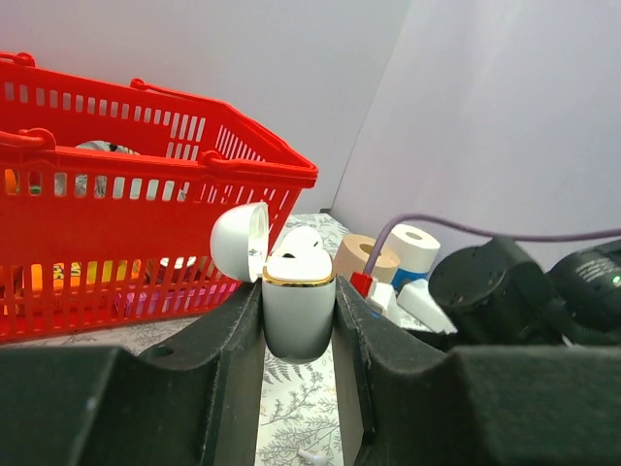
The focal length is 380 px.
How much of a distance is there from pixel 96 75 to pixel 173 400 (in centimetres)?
65.8

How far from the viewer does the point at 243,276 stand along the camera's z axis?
0.117m

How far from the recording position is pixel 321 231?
932 millimetres

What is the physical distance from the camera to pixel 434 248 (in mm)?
756

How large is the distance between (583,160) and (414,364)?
768mm

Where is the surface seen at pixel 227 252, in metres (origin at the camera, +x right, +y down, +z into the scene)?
(-0.022, 0.005, 0.111)

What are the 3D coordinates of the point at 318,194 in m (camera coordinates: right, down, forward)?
(0.043, -0.113, 1.030)

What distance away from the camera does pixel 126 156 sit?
33.4cm

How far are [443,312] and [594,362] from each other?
25.2 cm

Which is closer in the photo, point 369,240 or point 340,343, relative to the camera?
point 340,343

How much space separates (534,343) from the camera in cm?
26.5

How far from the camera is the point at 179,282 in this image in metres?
0.466

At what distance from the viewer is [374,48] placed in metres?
0.876

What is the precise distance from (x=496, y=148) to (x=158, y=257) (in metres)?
0.673

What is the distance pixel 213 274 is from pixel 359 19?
648 mm

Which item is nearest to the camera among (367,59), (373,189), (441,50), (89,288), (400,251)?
(89,288)

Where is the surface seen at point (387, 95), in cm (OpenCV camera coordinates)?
(20.8, -34.5, 93.1)

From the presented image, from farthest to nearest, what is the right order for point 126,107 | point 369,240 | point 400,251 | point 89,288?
point 400,251, point 369,240, point 126,107, point 89,288

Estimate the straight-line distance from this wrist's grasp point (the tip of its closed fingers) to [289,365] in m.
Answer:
0.386

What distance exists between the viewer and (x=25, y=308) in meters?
0.383

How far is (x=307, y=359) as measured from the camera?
0.391ft

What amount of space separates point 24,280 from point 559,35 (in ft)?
2.888

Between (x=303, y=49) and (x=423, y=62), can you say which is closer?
(x=303, y=49)

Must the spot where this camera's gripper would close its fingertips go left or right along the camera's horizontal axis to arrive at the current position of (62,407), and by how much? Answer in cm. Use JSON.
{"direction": "left", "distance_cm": 1.9}

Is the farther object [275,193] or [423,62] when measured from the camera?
[423,62]

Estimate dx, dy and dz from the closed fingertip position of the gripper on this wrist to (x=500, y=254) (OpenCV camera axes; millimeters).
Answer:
(138, -5, 112)

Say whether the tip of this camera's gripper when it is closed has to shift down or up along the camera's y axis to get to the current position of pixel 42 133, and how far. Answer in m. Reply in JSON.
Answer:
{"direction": "up", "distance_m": 0.097}
